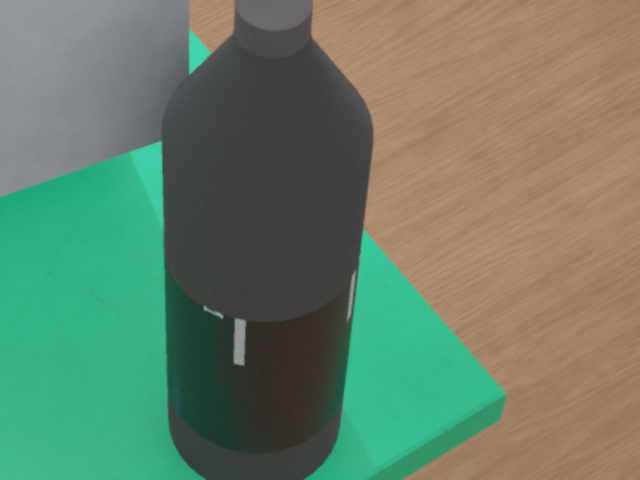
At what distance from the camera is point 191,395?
922mm

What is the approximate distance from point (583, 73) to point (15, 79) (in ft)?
4.852

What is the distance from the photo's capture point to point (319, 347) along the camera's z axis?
0.882 metres

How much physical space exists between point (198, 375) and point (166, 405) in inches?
4.09

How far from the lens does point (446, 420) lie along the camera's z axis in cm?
100.4

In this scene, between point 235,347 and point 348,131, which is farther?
point 235,347

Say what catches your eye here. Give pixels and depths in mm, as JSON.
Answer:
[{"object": "bottle", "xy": [262, 247], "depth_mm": 803}]

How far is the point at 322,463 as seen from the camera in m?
0.984

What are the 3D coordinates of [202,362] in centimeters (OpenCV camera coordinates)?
(-5.3, 5.6, 89.0)

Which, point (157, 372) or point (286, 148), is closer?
point (286, 148)

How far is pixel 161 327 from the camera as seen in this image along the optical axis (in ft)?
3.374

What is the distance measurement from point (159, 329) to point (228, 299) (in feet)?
0.641

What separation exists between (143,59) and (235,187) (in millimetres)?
74

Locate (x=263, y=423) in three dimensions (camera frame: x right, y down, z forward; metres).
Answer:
(-0.026, 0.086, 0.919)

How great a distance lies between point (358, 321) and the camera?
1037mm

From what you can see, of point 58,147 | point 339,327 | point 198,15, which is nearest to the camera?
point 58,147

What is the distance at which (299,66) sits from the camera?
0.761 meters

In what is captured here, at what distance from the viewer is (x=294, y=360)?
87.9 centimetres
